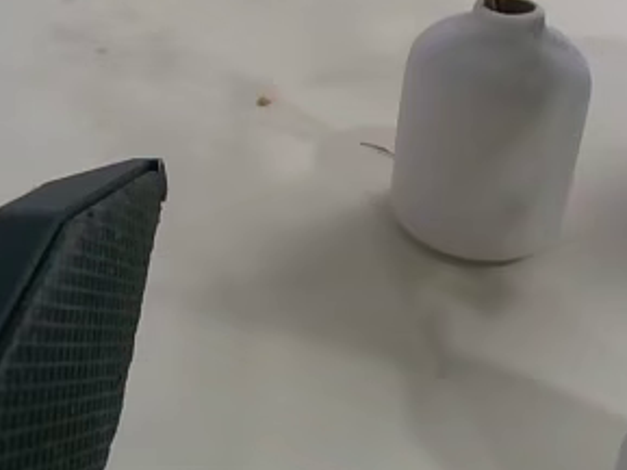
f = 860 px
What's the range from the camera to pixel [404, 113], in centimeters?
32
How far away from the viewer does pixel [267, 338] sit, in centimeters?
30
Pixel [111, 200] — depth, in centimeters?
9
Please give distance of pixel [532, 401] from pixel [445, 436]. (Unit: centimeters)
3
